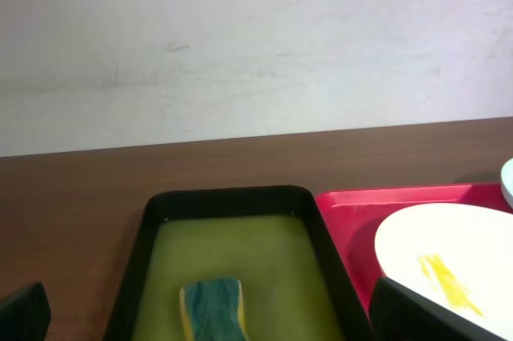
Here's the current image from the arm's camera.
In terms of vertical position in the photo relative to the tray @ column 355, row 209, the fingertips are further down.
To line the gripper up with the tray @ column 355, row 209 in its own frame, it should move 173 mm right and 132 mm down.
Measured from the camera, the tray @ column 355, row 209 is 395 mm away.
